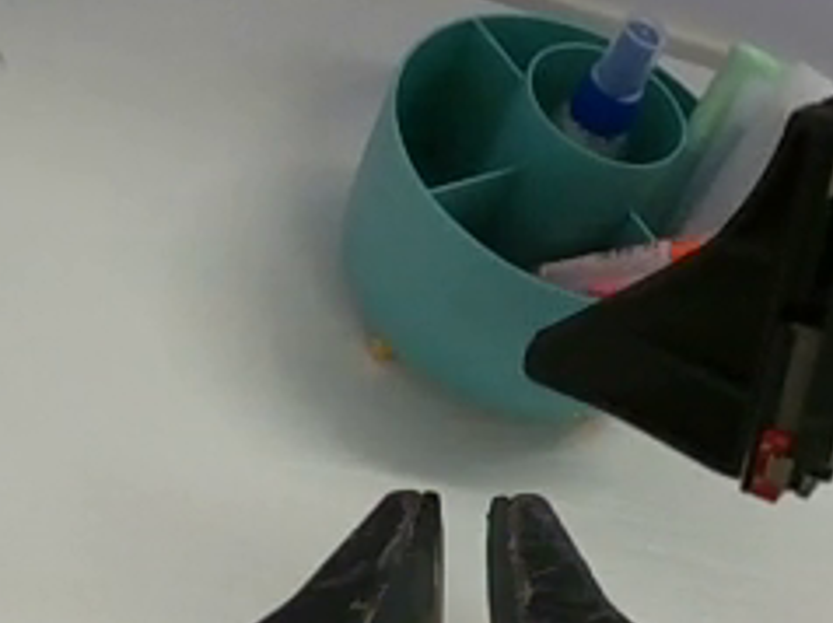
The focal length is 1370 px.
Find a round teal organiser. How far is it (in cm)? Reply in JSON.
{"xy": [477, 190], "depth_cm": 50.9}
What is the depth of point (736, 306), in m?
0.37
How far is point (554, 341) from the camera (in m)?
0.40
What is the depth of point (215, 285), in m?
0.53
